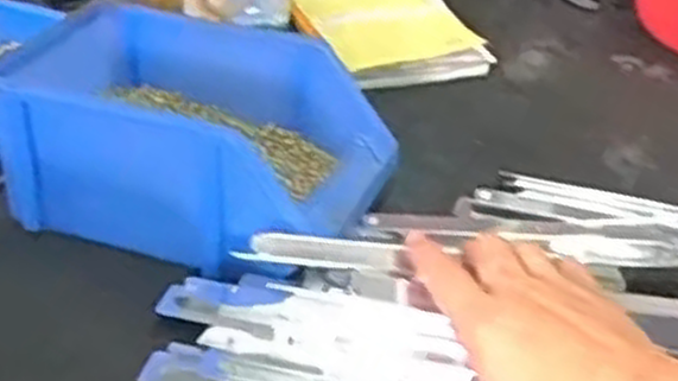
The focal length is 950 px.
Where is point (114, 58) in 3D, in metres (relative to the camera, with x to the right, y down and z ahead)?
(-0.164, -0.096, 0.692)

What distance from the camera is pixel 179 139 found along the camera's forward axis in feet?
1.83

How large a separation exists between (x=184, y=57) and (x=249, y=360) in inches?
10.30

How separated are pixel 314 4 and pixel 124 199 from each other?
0.39m

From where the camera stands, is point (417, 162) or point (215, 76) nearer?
point (215, 76)

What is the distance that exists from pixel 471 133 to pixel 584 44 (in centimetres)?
24.2

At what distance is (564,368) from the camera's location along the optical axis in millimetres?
416

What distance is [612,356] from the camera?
0.42 metres

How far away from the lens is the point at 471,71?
0.86m

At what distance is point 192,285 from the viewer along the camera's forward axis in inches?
22.33

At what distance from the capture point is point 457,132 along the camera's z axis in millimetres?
781

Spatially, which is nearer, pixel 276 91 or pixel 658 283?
pixel 658 283

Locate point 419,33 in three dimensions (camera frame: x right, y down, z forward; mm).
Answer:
(75, -146, 886)

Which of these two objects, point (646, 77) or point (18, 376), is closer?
point (18, 376)

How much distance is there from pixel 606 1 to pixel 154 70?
0.55 meters

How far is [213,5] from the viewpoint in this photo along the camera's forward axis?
804 millimetres

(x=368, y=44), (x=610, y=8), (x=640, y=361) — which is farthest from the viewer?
(x=610, y=8)

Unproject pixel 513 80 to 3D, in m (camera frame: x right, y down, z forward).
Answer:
(0.158, -0.100, 0.861)

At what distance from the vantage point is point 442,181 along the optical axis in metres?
0.75

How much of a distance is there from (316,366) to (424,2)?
0.53 meters

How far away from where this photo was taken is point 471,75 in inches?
33.62

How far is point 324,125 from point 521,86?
259mm

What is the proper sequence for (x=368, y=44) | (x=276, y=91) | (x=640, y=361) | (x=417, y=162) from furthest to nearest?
(x=368, y=44) → (x=417, y=162) → (x=276, y=91) → (x=640, y=361)
